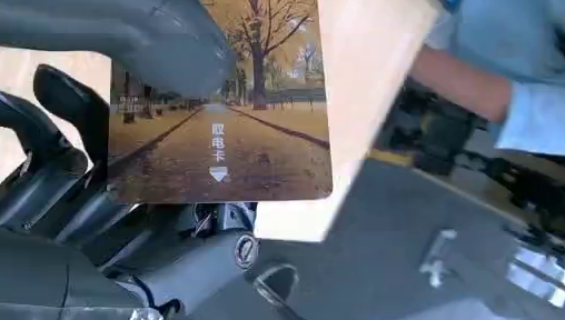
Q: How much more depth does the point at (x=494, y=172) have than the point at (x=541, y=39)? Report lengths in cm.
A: 123.8 centimeters
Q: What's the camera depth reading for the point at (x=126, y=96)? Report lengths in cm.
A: 11.7 centimeters
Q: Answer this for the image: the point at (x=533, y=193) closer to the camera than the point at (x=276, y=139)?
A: no
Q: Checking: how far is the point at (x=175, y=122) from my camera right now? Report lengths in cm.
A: 11.7 centimeters
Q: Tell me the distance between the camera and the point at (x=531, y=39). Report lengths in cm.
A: 77.1 centimeters
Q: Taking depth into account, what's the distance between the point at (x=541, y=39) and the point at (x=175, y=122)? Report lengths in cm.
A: 78.3 centimeters
